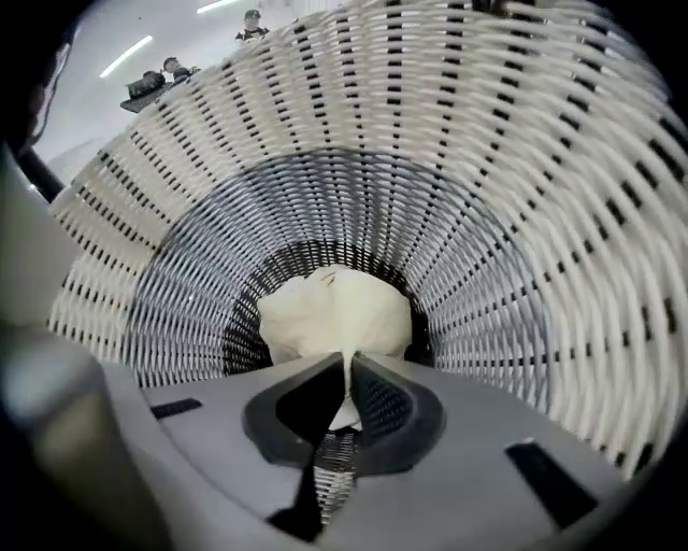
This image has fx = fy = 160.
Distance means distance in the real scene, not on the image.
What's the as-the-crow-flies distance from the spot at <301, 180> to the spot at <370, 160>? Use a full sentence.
A straight line from the spot at <301, 180> to the spot at <370, 160> would be 93 mm long.

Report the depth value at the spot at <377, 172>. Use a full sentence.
The spot at <377, 172> appears at a camera distance of 156 mm.

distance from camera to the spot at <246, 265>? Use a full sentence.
In this image, the depth of the spot at <246, 265> is roughly 250 mm.

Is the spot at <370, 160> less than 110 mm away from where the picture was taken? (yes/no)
no

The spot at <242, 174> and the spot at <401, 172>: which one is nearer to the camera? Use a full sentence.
Of the spot at <242, 174> and the spot at <401, 172>, the one in front from the camera's view is the spot at <401, 172>.

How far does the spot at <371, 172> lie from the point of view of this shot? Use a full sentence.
The spot at <371, 172> has a depth from the camera of 160 mm.

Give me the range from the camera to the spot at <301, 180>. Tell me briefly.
The depth of the spot at <301, 180> is 189 mm.

